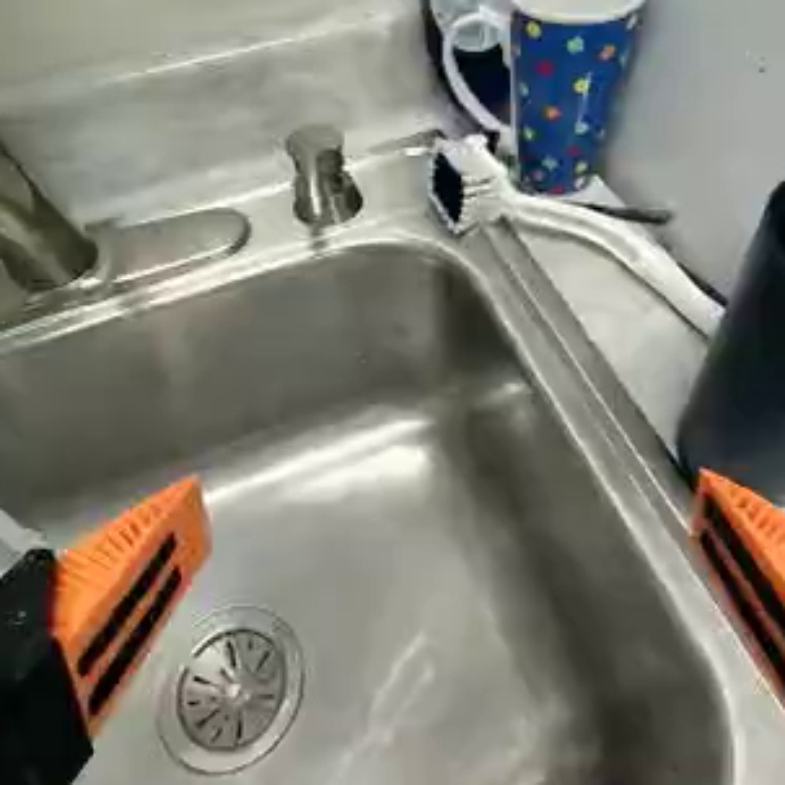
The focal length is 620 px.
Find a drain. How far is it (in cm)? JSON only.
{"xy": [234, 687], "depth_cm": 48.9}
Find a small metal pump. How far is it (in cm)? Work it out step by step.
Pixel: (322, 180)
Edge pixels: (304, 129), (334, 225)
Size in the image = √((334 − 304)² + (225 − 129)²) = 101 px
Real size ≈ 7.2 cm
Distance from the camera = focal length × real size / size in the image = 620 × 7.2 / 101 = 44.2 cm
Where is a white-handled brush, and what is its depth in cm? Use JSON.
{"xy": [573, 221], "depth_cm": 43.4}
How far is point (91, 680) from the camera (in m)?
0.12
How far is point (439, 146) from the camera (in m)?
0.44
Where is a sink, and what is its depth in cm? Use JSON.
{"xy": [449, 594], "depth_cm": 50.9}
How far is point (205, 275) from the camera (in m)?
0.45
